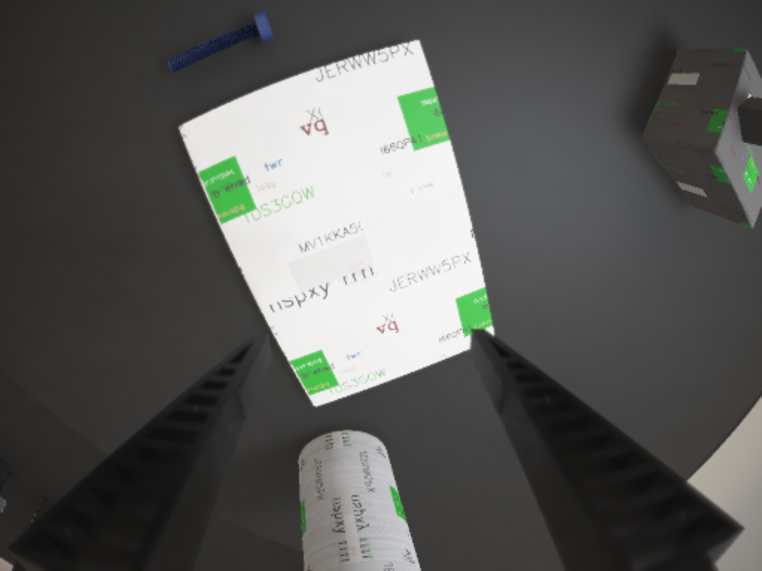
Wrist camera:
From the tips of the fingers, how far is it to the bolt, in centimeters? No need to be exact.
15cm
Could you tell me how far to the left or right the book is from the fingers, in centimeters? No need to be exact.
1cm to the left
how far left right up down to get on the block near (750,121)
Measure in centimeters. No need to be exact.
23cm to the right; 10cm up
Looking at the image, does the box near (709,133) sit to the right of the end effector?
yes
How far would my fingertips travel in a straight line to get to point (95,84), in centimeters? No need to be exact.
19cm
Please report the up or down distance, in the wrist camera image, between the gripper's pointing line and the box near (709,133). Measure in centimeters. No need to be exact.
9cm up
